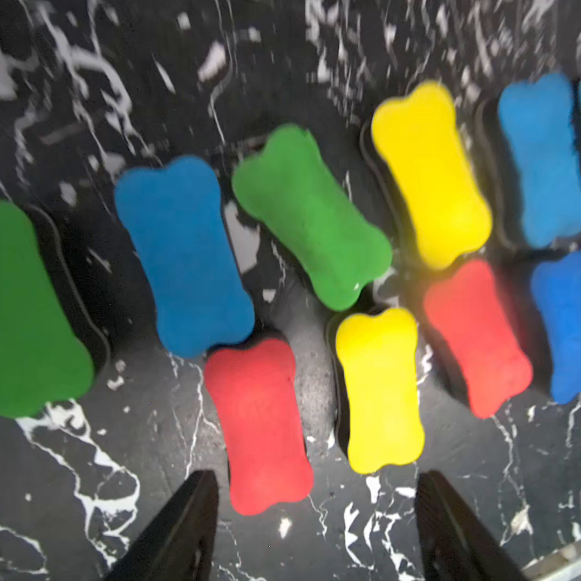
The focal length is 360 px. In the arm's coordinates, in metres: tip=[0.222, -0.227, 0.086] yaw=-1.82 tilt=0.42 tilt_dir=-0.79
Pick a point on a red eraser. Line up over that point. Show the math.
Red eraser: pixel (250, 377)
Going straight down, the gripper lands at: (287, 395)
Error right in the picture ≈ -0.016 m
Error up in the picture ≈ 0.008 m
Picture right, in the arm's axes = (cos(yaw), sin(yaw)) = (cos(-1.82), sin(-1.82)) = (-0.247, -0.969)
Picture up, in the arm's axes = (-sin(yaw), cos(yaw)) = (0.969, -0.247)
Move = error right × picture right + error up × picture up = -0.016 × (-0.247, -0.969) + 0.008 × (0.969, -0.247) = (0.012, 0.014) m
New position = tip + move = (0.222, -0.227) + (0.012, 0.014) = (0.234, -0.213) m
Length of the move = √(0.012² + 0.014²) = 0.018 m
Already lined up (within 0.02 m)? 0.018 < 0.02, so yes
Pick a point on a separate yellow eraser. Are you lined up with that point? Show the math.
Separate yellow eraser: pixel (418, 145)
Going straight down, the gripper lands at: (287, 395)
Error right in the picture ≈ 0.057 m
Error up in the picture ≈ 0.099 m
Picture right, in the arm's axes = (cos(yaw), sin(yaw)) = (cos(-1.82), sin(-1.82)) = (-0.247, -0.969)
Picture up, in the arm's axes = (-sin(yaw), cos(yaw)) = (0.969, -0.247)
Move = error right × picture right + error up × picture up = 0.057 × (-0.247, -0.969) + 0.099 × (0.969, -0.247) = (0.082, -0.080) m
New position = tip + move = (0.222, -0.227) + (0.082, -0.080) = (0.304, -0.307) m
Length of the move = √(0.082² + (-0.080)²) = 0.115 m
Lined up (within 0.02 m)? 0.115 ≥ 0.02, so no
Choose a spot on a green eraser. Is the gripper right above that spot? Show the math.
Green eraser: pixel (289, 192)
Going straight down, the gripper lands at: (287, 395)
Error right in the picture ≈ 0.002 m
Error up in the picture ≈ 0.079 m
Picture right, in the arm's axes = (cos(yaw), sin(yaw)) = (cos(-1.82), sin(-1.82)) = (-0.247, -0.969)
Picture up, in the arm's axes = (-sin(yaw), cos(yaw)) = (0.969, -0.247)
Move = error right × picture right + error up × picture up = 0.002 × (-0.247, -0.969) + 0.079 × (0.969, -0.247) = (0.076, -0.021) m
New position = tip + move = (0.222, -0.227) + (0.076, -0.021) = (0.298, -0.248) m
Length of the move = √(0.076² + (-0.021)²) = 0.079 m
Lined up (within 0.02 m)? 0.079 ≥ 0.02, so no
